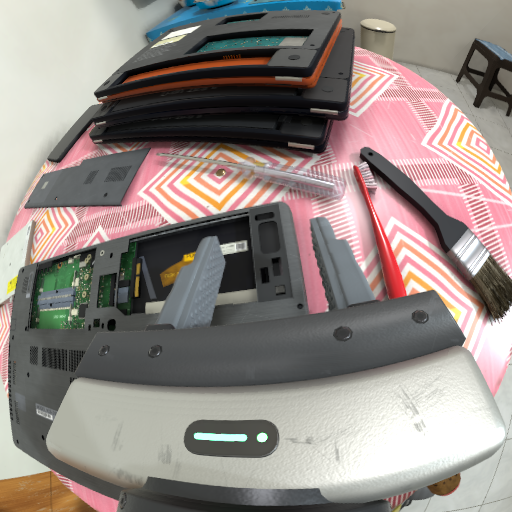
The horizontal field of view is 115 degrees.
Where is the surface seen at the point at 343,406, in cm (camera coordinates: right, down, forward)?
(1.7, 2.9, 4.1)

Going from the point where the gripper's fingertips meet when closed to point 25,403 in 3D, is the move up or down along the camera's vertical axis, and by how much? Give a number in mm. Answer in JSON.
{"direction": "down", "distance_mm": 181}

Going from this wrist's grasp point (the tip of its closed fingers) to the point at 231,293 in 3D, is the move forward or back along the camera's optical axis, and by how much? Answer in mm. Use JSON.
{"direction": "forward", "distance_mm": 40}

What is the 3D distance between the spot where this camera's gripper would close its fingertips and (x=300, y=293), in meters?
0.045

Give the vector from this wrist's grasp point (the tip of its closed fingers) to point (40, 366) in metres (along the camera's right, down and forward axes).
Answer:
(-0.239, 0.128, 0.037)

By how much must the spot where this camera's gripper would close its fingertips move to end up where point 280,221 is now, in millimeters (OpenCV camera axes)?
(13, -18, 42)

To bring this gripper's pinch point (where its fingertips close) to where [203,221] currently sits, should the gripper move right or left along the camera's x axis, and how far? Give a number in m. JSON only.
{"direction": "left", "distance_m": 0.050}

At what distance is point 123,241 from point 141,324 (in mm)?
86

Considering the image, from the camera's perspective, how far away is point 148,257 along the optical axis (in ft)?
0.729

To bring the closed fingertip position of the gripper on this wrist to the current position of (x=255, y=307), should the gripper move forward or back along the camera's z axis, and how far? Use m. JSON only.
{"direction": "forward", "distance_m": 0.019}

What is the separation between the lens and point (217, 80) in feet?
0.741

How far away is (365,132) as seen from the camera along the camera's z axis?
0.795 ft

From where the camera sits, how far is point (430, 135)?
8.87 inches

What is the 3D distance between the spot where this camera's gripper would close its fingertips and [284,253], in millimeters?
35

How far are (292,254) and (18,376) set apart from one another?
0.349 meters

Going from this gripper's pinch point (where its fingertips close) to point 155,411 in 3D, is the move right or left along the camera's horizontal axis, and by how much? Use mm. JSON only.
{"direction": "left", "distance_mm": 28}

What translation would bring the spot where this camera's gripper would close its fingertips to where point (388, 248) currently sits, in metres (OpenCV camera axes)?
(0.097, 0.003, 0.028)

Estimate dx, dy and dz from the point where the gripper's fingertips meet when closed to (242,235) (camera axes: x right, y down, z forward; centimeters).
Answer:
(-1.7, -0.8, 5.8)

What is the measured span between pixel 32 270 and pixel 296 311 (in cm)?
32.8

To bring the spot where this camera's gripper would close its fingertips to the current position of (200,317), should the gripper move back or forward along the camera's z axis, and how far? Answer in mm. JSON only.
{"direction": "back", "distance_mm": 47}
